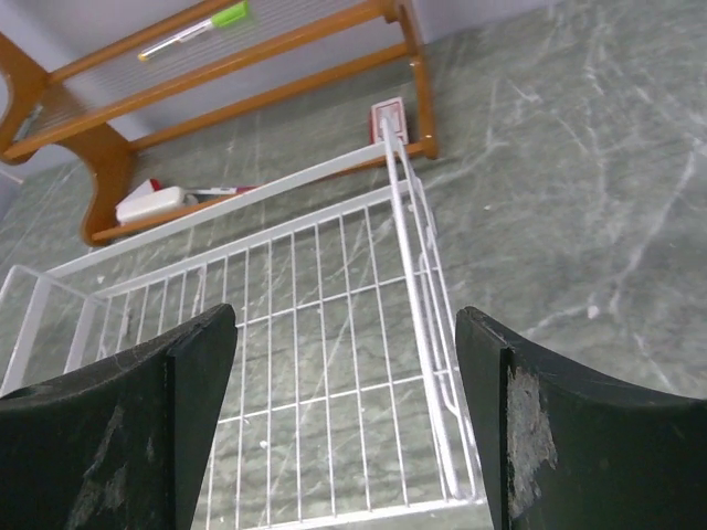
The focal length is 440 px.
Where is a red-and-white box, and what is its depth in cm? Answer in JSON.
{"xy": [389, 107], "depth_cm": 49.0}
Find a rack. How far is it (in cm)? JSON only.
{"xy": [45, 115], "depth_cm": 52.7}
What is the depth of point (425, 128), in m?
0.45
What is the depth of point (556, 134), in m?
0.42
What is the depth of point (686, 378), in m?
0.29
